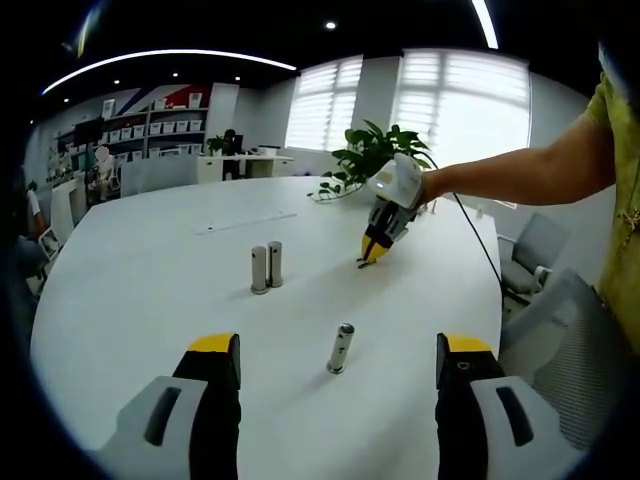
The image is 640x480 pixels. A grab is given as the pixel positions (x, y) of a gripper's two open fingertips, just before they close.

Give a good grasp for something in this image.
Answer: [[312, 354], [365, 344]]

